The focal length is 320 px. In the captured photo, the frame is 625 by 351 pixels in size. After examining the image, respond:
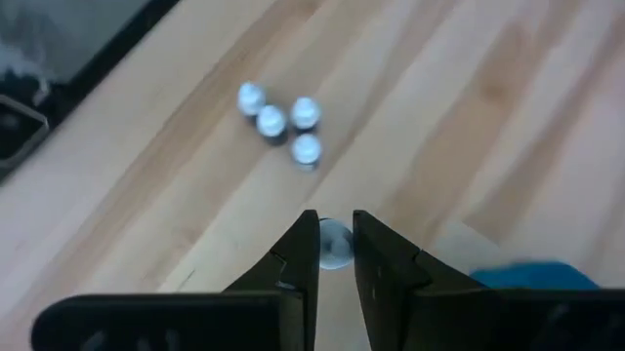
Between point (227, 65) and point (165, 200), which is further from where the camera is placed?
point (227, 65)

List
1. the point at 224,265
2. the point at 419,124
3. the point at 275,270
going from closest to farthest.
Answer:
1. the point at 275,270
2. the point at 224,265
3. the point at 419,124

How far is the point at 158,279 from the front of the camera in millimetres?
218

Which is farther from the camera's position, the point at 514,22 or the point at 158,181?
the point at 514,22

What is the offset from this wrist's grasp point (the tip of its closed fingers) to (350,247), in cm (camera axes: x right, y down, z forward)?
(0.4, 0.7, 0.2)

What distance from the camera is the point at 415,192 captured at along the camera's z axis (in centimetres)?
23.1

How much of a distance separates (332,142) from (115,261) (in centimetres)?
17.5

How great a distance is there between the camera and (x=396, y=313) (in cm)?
6.6

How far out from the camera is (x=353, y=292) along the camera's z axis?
217 mm

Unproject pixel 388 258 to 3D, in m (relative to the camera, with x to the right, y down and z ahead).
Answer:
(0.018, 0.019, 0.072)

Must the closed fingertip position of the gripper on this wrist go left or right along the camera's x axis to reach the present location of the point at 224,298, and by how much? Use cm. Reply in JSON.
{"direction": "left", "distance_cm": 2.0}

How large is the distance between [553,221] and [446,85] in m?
0.126

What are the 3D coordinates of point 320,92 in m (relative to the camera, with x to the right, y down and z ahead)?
(0.009, -0.064, 0.248)

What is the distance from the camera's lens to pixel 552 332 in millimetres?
35

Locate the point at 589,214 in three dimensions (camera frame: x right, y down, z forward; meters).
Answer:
(0.202, 0.029, 0.228)

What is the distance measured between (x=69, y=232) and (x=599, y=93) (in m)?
0.413

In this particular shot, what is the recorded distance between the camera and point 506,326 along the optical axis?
0.119ft

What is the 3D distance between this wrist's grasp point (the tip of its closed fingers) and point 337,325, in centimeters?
13.2

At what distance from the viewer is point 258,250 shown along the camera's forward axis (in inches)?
8.76

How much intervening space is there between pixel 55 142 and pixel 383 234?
10.42 inches

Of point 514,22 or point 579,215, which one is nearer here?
point 579,215

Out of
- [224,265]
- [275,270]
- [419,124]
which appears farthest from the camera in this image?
[419,124]

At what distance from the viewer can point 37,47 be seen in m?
0.254

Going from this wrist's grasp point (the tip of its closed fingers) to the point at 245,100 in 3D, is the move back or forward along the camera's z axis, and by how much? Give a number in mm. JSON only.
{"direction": "forward", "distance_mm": 94}

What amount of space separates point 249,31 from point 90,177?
0.545 feet

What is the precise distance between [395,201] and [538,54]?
0.565 feet

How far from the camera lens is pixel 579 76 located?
0.251 meters
